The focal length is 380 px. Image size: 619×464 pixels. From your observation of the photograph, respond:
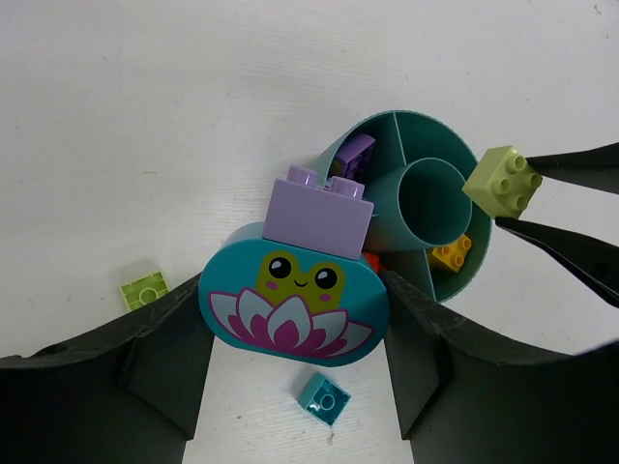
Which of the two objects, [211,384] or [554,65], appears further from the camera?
[554,65]

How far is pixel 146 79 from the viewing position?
31.4 cm

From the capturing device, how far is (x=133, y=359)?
7.9 cm

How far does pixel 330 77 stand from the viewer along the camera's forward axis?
0.373 meters

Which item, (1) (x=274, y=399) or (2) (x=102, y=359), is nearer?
(2) (x=102, y=359)

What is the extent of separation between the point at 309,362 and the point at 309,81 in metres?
0.306

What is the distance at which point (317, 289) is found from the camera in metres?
0.120

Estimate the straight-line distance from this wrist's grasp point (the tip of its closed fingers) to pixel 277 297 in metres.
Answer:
0.030

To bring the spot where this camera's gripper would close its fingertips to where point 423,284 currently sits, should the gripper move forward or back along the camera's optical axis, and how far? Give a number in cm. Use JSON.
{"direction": "forward", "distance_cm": 13.9}

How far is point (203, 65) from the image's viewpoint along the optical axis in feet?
1.088

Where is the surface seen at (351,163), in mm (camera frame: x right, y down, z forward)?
(30, -56, 290)

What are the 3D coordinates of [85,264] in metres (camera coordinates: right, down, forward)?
(-0.173, 0.021, 0.287)

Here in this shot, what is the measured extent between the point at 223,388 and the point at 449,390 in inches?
10.96

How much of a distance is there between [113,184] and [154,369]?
0.830 feet

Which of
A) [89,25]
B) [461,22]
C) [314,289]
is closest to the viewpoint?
[314,289]

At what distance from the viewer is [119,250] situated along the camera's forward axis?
0.971 ft

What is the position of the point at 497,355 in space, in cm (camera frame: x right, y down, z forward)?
(3.2, 2.0, 6.5)

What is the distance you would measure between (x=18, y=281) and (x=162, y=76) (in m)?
0.195

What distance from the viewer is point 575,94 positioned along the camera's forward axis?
1.626ft

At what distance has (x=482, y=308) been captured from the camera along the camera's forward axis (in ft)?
1.349

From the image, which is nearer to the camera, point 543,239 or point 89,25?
point 543,239

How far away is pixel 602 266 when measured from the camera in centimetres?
16.2

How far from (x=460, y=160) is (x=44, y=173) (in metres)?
0.327

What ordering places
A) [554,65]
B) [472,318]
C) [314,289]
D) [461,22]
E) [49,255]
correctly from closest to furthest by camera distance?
[314,289], [49,255], [472,318], [461,22], [554,65]

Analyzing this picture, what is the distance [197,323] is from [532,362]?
100 millimetres

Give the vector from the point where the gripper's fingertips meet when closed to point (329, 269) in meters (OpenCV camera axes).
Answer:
(0.011, -0.006, -0.031)

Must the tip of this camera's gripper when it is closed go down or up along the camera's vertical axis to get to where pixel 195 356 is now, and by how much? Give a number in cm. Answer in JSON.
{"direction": "down", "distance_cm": 2.1}
